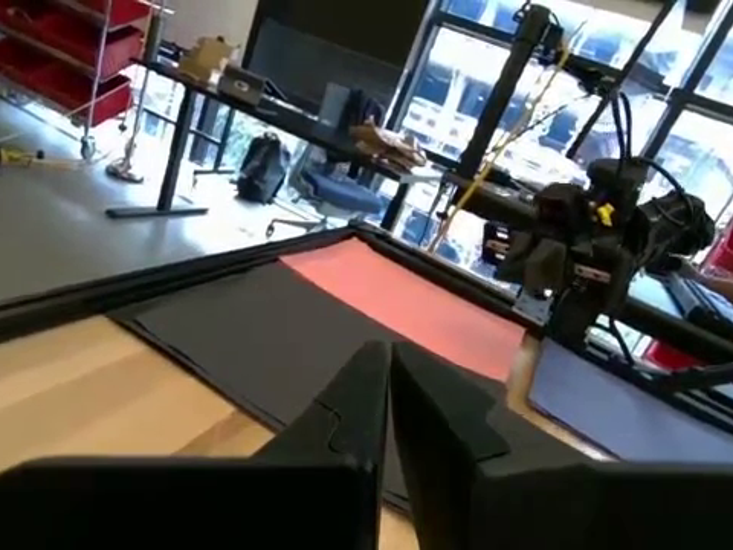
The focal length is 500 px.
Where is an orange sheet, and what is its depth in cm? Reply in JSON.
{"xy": [408, 304], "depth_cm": 65.5}
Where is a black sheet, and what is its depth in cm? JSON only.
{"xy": [263, 335], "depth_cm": 45.2}
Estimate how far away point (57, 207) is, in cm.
269.6
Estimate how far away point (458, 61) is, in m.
3.619
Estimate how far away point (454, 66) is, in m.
3.634
